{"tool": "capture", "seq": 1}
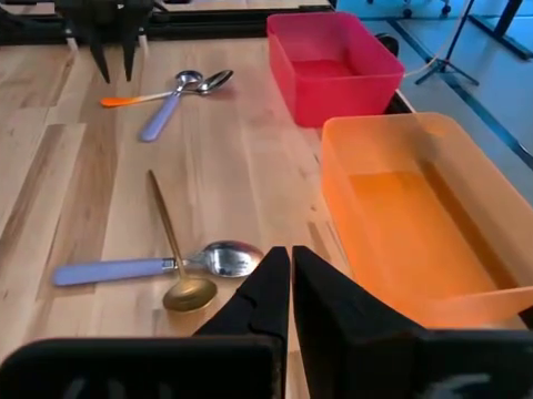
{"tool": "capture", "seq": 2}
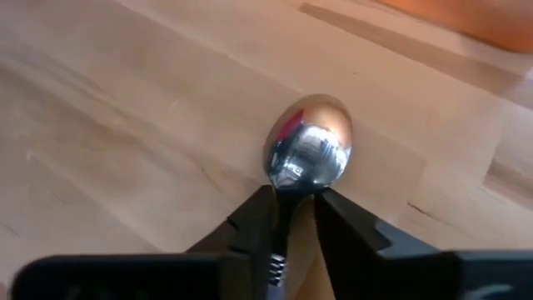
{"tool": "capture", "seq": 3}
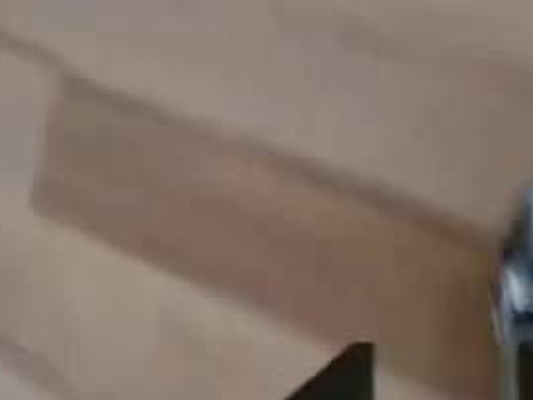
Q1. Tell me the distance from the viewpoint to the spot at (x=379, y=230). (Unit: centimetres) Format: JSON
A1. {"result_cm": 16}

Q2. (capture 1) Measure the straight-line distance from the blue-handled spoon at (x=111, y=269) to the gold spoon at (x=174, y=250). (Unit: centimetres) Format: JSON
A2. {"result_cm": 5}

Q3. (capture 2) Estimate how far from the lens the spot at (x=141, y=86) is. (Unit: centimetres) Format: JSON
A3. {"result_cm": 13}

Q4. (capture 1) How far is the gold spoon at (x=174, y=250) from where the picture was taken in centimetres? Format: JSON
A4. {"result_cm": 30}

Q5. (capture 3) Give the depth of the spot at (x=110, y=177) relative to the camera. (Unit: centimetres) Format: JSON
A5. {"result_cm": 19}

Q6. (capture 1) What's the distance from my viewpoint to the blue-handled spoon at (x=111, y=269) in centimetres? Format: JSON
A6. {"result_cm": 28}

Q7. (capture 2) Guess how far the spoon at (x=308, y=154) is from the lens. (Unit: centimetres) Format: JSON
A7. {"result_cm": 10}

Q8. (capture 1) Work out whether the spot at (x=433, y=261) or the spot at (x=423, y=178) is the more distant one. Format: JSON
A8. {"result": "spot at (x=423, y=178)"}

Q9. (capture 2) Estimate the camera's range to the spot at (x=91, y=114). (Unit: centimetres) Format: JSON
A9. {"result_cm": 13}

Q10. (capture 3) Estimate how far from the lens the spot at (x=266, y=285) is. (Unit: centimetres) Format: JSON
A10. {"result_cm": 17}

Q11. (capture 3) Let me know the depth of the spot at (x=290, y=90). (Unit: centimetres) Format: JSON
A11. {"result_cm": 16}

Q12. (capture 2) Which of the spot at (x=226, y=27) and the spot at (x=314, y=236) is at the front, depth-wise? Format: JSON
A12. {"result": "spot at (x=314, y=236)"}

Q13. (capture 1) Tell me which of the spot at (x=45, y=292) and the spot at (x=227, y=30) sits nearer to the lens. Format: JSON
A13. {"result": "spot at (x=45, y=292)"}

